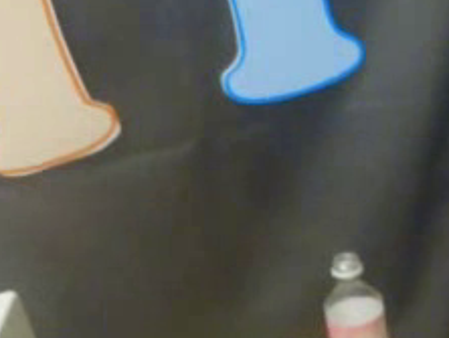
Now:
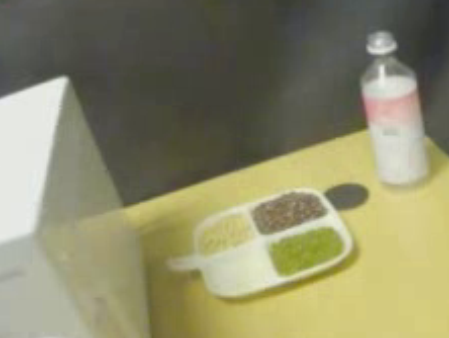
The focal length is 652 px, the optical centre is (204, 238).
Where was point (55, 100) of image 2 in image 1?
out of view
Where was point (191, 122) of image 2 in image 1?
[151, 328]
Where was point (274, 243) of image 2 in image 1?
out of view
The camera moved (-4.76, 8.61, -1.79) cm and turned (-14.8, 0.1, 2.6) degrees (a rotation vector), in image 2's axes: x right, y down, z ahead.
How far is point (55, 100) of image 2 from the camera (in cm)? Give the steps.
Match in image 1: out of view, so can't triangulate
Depth ≈ 56.0 cm
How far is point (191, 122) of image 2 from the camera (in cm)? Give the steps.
Match in image 1: (151, 328)
Lens distortion: too large to triangulate
Depth ≈ 78.8 cm
